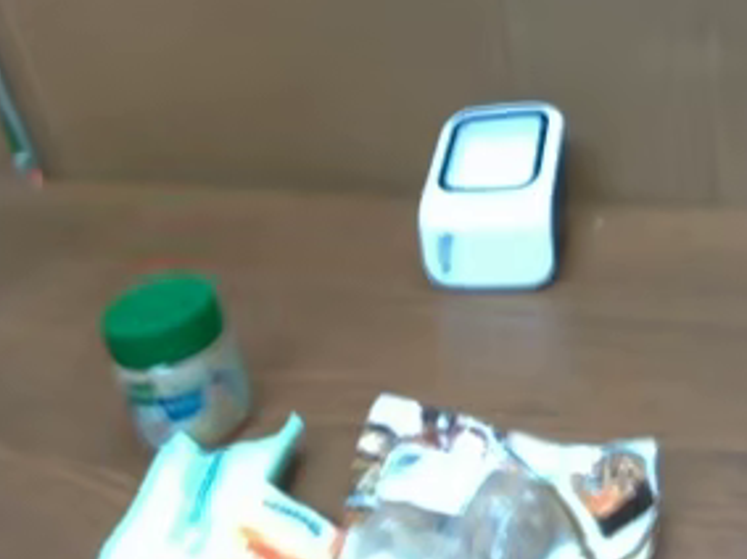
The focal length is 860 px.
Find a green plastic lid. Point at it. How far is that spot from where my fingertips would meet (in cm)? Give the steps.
Where the fingertips would meet: pixel (370, 558), depth ≈ 9.5 cm
Green plastic lid: pixel (159, 325), depth ≈ 45.7 cm
Ahead = object depth − fingertip depth = 45.7 − 9.5 = 36.2 cm
Right of the fingertips ≈ -11.3 cm
Down from the fingertips ≈ 0.9 cm
Straight-line distance = √(ahead² + right² + down²) = √(36.2² + (-11.3)² + 0.9²) = 37.9 cm
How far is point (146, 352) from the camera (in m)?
0.455
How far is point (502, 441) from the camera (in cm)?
39.7
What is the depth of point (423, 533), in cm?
35.5
